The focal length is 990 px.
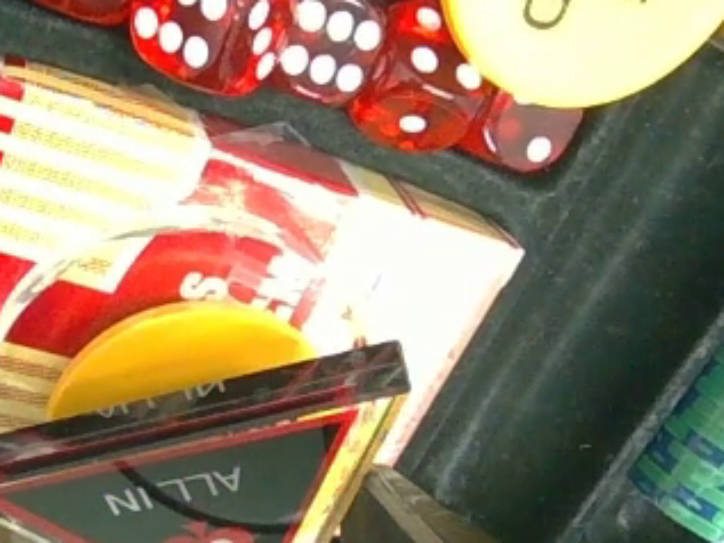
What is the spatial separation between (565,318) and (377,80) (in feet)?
0.259

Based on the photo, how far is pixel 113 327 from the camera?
144 millimetres

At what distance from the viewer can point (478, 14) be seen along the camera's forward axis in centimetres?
15.2

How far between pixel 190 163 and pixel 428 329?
0.172 ft

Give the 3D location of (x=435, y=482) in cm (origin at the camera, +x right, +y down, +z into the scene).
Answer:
(1.5, 4.7, 22.6)

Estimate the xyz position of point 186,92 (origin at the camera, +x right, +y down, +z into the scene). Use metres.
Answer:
(-0.027, -0.028, 0.153)

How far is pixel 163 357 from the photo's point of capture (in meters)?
0.146

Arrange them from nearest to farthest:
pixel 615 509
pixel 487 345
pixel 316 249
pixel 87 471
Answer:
pixel 87 471, pixel 316 249, pixel 487 345, pixel 615 509

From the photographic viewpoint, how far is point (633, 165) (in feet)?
0.669

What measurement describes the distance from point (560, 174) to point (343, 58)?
0.046 m

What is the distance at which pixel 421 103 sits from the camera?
6.30 inches

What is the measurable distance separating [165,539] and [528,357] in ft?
0.326

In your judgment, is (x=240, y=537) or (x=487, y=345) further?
(x=487, y=345)

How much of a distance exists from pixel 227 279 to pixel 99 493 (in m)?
0.039

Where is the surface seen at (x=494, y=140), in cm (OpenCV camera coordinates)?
(2.0, -2.1, 17.1)

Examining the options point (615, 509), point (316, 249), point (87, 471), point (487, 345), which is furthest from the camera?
point (615, 509)

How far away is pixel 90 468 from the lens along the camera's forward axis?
134 mm

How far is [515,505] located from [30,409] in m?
0.117

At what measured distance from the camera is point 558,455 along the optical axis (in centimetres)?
22.2

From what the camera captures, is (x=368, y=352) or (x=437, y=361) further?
(x=437, y=361)

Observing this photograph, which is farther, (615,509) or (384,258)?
(615,509)

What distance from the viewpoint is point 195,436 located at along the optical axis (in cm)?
13.5

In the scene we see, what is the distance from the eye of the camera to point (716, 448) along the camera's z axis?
204 millimetres
